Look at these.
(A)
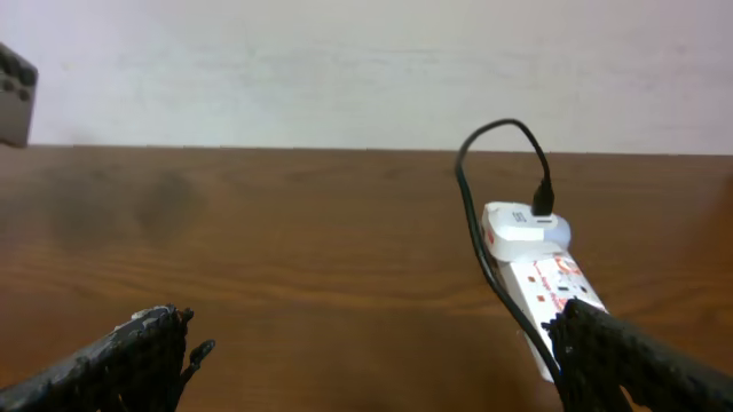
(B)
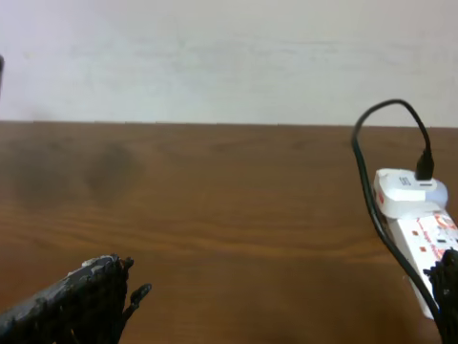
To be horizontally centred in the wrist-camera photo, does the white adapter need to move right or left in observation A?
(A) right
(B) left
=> (B)
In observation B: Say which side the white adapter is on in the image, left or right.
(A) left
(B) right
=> (B)
